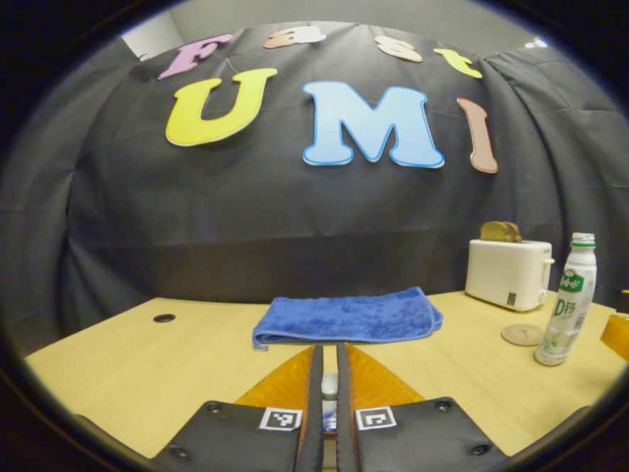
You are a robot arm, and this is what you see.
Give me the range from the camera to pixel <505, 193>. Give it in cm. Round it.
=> Somewhere near 53 cm.
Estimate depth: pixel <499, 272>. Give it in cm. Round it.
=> About 38 cm from the camera.
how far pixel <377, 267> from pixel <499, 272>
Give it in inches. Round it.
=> The distance is about 12 in.
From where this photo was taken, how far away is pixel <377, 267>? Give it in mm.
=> It's about 521 mm away.
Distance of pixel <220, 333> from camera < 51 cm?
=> yes
